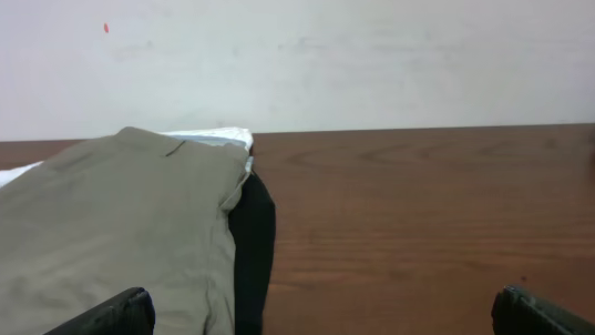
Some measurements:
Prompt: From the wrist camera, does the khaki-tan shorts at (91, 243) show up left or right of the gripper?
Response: Left

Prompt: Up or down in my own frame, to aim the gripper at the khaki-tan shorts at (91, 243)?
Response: Down

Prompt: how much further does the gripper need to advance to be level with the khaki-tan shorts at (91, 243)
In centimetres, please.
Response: 20 centimetres

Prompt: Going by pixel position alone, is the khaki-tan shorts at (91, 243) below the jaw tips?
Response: No

